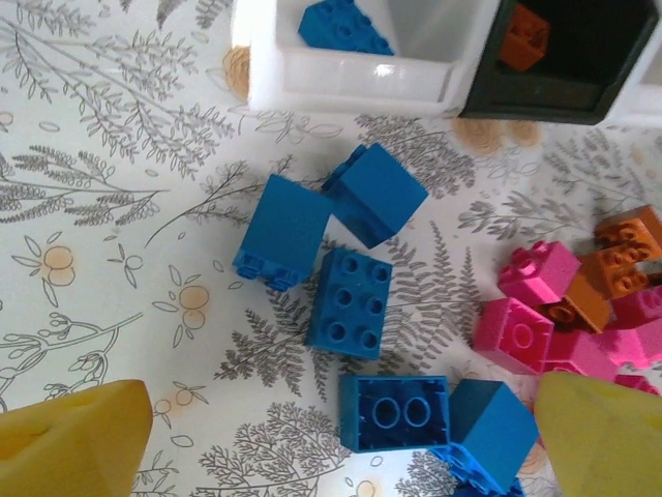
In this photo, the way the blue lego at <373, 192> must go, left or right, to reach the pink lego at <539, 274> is right.
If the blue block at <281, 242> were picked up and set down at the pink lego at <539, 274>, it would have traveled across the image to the right.
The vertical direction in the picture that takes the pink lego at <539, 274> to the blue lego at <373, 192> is up.
